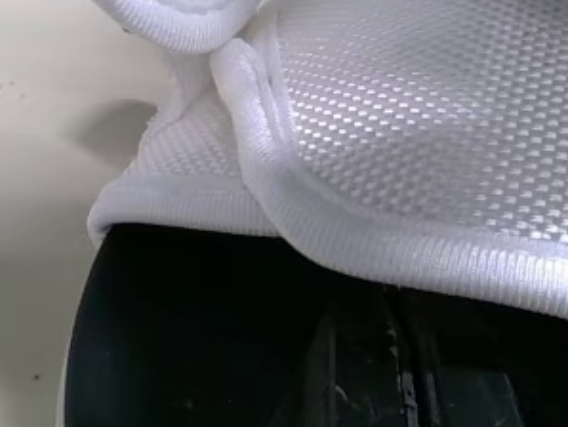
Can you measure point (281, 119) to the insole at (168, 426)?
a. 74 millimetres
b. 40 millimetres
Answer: b
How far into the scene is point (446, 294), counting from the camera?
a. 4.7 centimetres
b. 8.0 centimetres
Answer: b
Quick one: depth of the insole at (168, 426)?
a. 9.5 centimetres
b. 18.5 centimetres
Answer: a
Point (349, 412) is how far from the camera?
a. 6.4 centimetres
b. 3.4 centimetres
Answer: a
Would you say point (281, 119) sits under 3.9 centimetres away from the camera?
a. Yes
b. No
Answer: b
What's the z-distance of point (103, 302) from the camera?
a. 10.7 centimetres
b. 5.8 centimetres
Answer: a
